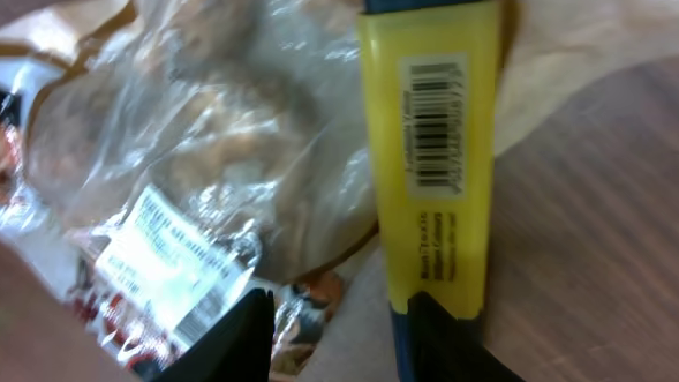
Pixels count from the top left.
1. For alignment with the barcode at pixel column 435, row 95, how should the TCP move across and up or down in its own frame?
Move 1.9 centimeters right and 5.3 centimeters up.
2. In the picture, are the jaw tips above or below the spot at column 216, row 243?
The jaw tips appear below the spot at column 216, row 243 in the picture.
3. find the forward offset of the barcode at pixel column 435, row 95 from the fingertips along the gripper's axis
0.6 centimeters from the fingertips.
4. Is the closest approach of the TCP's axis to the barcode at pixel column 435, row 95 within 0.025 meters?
No.
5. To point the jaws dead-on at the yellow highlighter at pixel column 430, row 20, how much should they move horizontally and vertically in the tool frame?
Move 1.7 centimeters right and 6.8 centimeters up.
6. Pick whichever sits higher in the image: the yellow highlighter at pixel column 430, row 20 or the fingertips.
The yellow highlighter at pixel column 430, row 20 is higher in the image.
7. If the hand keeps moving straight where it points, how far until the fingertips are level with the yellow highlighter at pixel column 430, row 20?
0.8 centimeters ahead.
